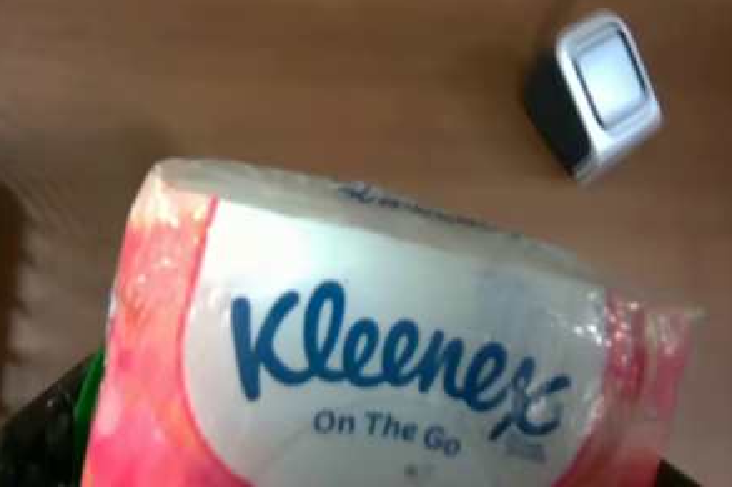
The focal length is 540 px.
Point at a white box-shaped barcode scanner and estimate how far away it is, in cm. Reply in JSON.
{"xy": [589, 93], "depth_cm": 46.5}
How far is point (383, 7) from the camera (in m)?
0.551
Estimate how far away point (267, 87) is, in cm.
49.9
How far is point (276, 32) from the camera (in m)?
0.521
